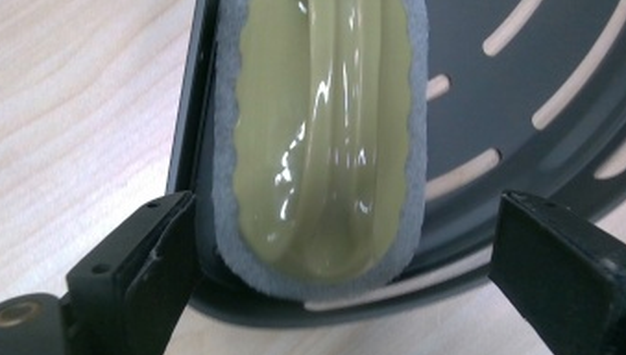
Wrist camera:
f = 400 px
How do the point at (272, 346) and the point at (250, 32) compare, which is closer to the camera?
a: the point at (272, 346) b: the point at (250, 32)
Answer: b
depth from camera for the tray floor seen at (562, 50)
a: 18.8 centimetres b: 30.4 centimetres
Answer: a
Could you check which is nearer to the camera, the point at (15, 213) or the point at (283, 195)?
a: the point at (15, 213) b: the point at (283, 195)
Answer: b
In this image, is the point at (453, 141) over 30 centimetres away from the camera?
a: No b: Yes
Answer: a
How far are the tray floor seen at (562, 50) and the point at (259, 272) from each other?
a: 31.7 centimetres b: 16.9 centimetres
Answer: b
